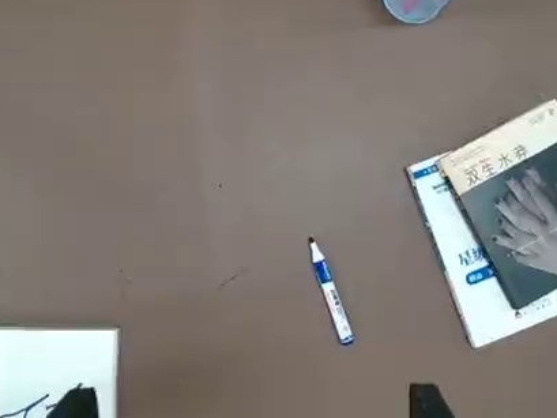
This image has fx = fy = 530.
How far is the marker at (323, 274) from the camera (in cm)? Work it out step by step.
Physical span ≈ 13.8 cm
Edge pixels: (310, 237), (348, 343)
Span in the image = sqrt((348 - 310)^2 + (343 - 237)^2) = 113 px
Depth = focal length * physical span / span in the image = 530 * 13.8 / 113 = 64.7 cm
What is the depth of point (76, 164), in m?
0.637
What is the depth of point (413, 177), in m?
0.654
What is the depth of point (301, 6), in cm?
66.6
